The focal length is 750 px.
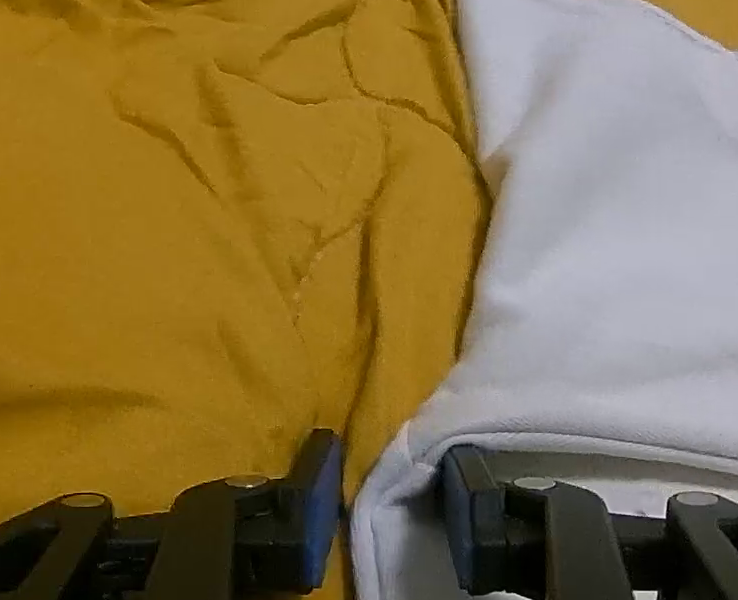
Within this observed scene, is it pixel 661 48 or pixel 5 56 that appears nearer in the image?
pixel 5 56

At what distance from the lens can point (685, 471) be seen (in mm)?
161

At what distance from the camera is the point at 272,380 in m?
0.147

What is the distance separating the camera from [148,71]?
182 millimetres

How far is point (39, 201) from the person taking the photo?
14.5 centimetres

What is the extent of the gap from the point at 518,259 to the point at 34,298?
0.117 metres

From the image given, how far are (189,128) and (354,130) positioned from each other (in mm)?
50

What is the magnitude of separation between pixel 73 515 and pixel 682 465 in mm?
132

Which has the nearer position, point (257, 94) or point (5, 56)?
point (5, 56)

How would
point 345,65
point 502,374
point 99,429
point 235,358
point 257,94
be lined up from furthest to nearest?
point 345,65, point 257,94, point 502,374, point 235,358, point 99,429

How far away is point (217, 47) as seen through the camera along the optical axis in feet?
0.651

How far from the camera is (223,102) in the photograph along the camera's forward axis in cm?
18.6

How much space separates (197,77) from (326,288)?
0.069 m

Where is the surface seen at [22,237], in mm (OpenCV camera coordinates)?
(-70, -12, 138)

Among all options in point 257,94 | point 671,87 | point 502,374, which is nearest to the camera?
point 502,374

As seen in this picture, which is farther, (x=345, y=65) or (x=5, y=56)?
(x=345, y=65)

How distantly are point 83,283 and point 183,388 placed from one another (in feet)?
0.097

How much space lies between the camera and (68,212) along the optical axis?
0.481 ft

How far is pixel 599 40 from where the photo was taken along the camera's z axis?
10.56 inches

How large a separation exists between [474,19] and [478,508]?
0.631ft

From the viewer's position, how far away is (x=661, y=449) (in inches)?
6.10

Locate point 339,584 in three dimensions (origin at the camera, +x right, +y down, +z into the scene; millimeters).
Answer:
(-6, 52, 129)

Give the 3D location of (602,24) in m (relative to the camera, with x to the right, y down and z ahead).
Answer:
(0.095, -0.112, 0.280)
